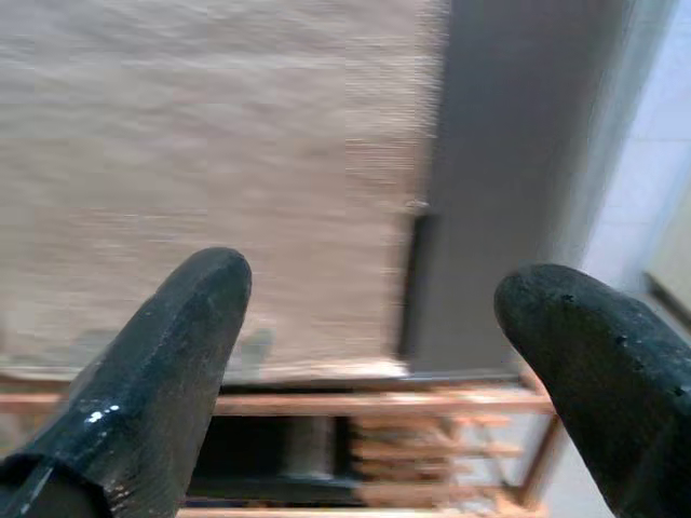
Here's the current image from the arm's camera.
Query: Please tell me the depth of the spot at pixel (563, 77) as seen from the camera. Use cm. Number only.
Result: 24.7
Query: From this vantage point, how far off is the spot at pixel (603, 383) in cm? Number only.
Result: 7.0
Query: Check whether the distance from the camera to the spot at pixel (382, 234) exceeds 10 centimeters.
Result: yes
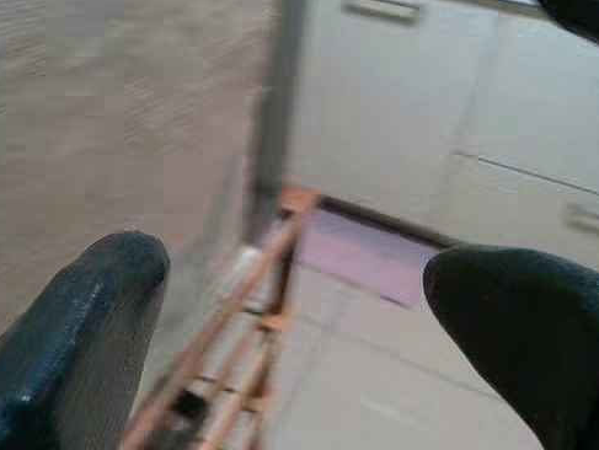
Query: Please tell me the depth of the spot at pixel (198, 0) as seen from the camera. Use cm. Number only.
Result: 20.8
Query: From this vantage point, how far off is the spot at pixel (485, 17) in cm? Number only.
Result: 108.9
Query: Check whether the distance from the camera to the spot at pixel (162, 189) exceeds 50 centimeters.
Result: no
